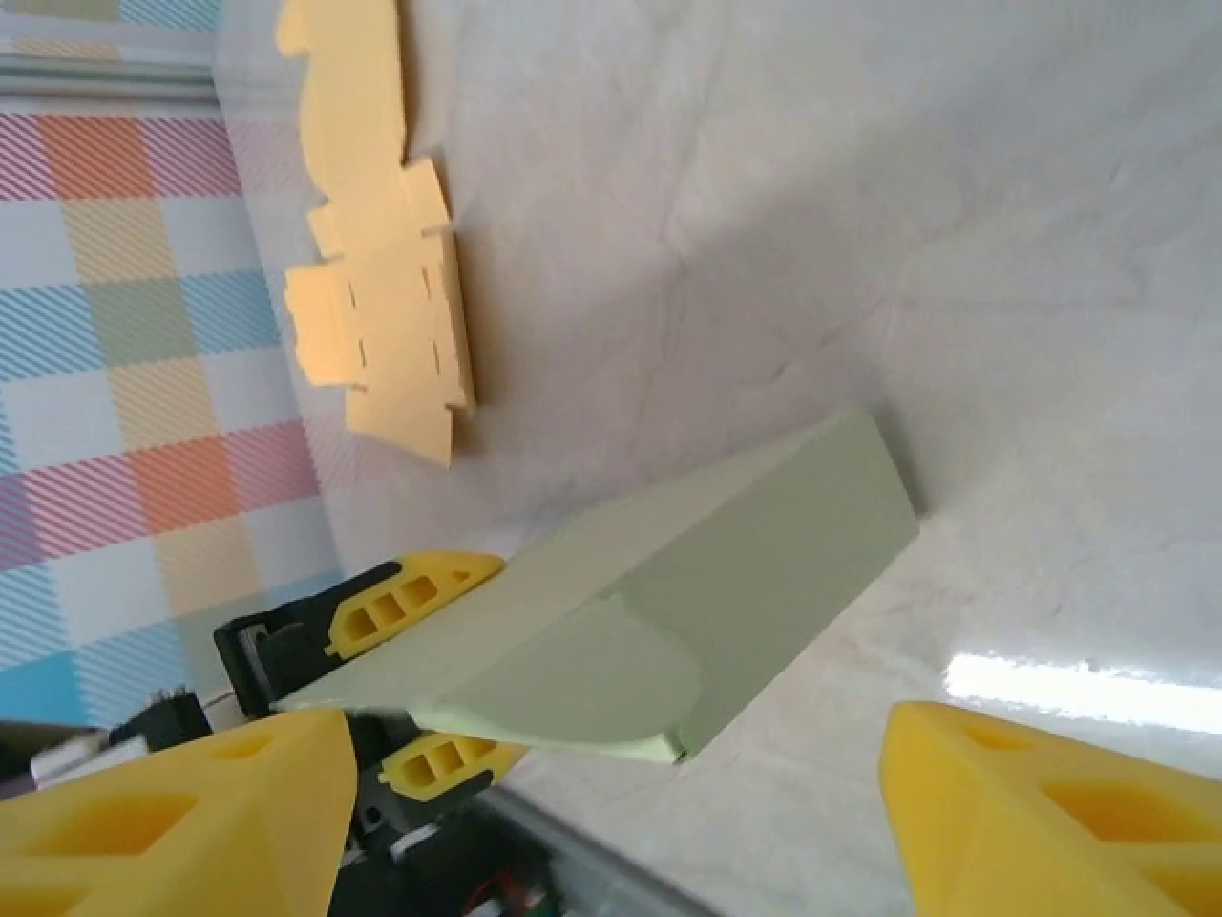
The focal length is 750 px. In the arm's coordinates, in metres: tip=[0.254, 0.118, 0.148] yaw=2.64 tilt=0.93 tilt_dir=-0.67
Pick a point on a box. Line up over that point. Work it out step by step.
Box: at (745, 554)
Spot straight below the gripper: (1100, 487)
Gap right in the image ≈ -0.040 m
Gap up in the image ≈ -0.010 m
Image right, in the arm's axes = (cos(yaw), sin(yaw)) = (cos(2.64), sin(2.64)) = (-0.877, 0.481)
Image up, in the arm's axes = (-sin(yaw), cos(yaw)) = (-0.481, -0.877)
Move = gap right * image right + gap up * image up = -0.040 * (-0.877, 0.481) + (-0.010) * (-0.481, -0.877) = (0.040, -0.010) m
Goal = tip + move = (0.254, 0.118) + (0.040, -0.010) = (0.294, 0.108) m
Distance to move = sqrt(0.040^2 + (-0.010)^2) = 0.041 m
Already lined up (within 0.02 m)? 0.041 >= 0.02, so no
